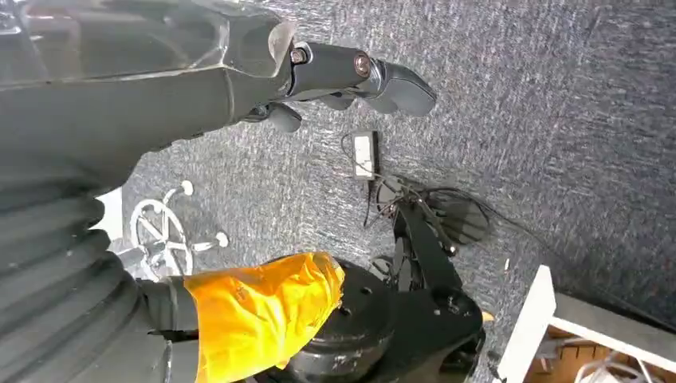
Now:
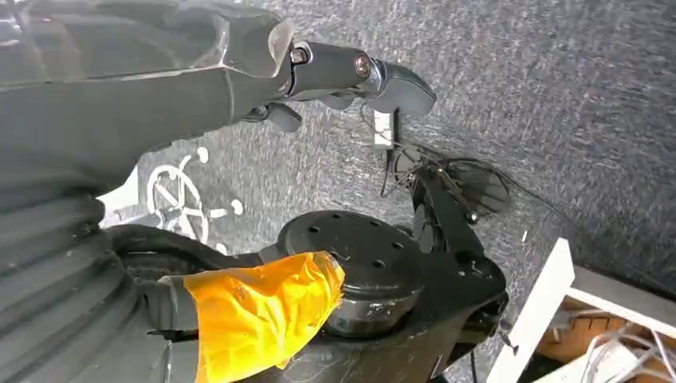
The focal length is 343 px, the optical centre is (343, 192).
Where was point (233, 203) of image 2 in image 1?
[218, 236]
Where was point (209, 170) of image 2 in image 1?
[194, 203]
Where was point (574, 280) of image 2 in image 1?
[556, 309]
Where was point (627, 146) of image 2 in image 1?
[598, 174]
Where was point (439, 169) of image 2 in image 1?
[419, 199]
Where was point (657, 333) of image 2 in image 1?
[642, 362]
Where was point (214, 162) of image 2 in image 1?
[199, 195]
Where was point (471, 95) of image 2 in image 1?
[447, 126]
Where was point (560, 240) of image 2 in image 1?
[541, 267]
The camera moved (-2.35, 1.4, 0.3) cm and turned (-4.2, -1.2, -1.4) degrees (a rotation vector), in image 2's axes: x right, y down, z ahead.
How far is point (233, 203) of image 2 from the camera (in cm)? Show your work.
Same point in image 1: (218, 236)
Lens distortion: small
With the camera's turn undone = (218, 236) rotated by (4.2, 1.2, 1.4) degrees = (226, 207)
Parallax in x = 226 - 233 = -7 px, too small to triangulate
Depth by eye ~ 104.8 cm
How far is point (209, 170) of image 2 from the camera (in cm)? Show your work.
Same point in image 1: (194, 203)
Lens distortion: small
With the camera's turn undone = (194, 203) rotated by (4.2, 1.2, 1.4) degrees = (202, 174)
Parallax in x = 202 - 209 = -7 px, too small to triangulate
Depth by eye ~ 106.1 cm
